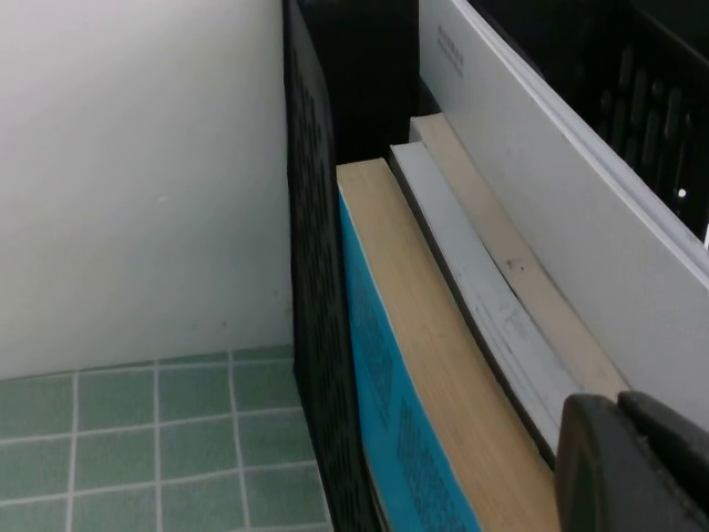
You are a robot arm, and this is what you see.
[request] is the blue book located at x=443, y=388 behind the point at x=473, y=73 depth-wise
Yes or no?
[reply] no
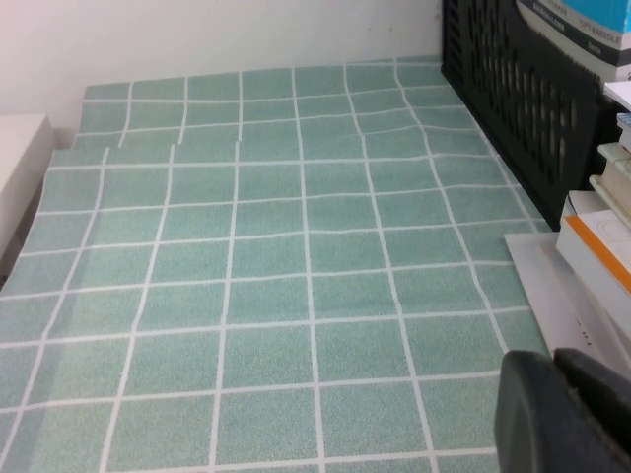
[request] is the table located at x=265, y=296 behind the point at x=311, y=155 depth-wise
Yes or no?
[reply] no
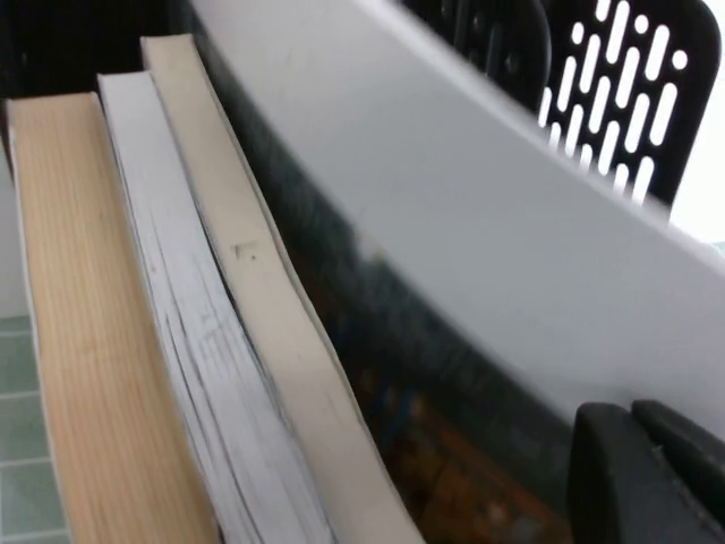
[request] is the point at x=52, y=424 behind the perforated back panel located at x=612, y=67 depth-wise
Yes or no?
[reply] no
